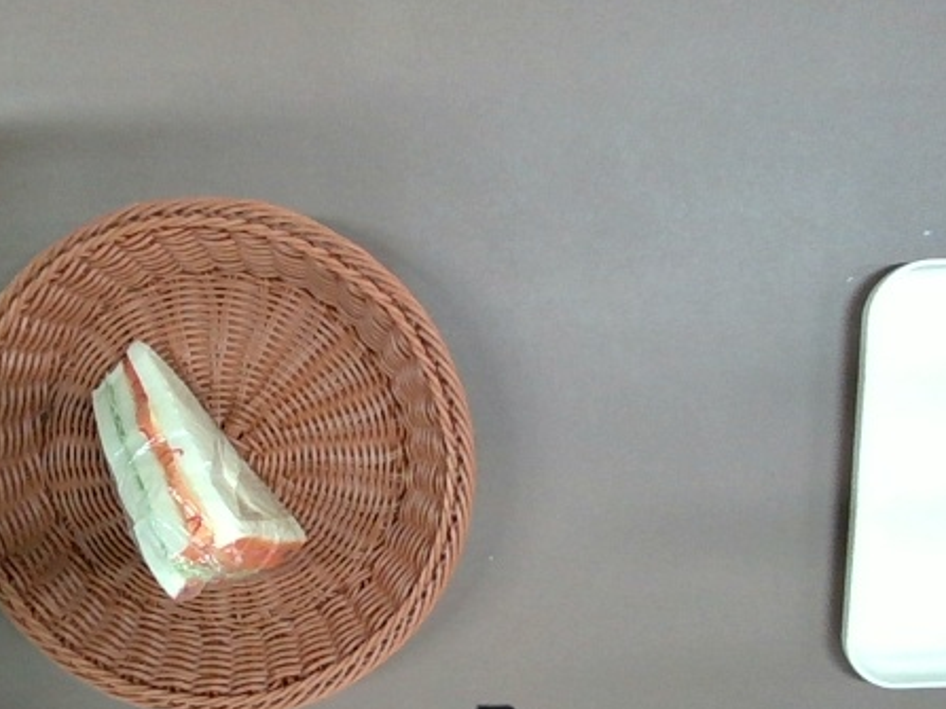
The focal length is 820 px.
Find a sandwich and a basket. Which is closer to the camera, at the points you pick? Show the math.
Sandwich: at (187, 475), depth ≈ 40.3 cm
Basket: at (34, 544), depth ≈ 48.8 cm
Comparison: 40.3 < 48.8
Closer: sandwich
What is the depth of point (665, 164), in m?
0.474
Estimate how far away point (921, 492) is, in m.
0.500
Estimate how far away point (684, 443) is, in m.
0.500
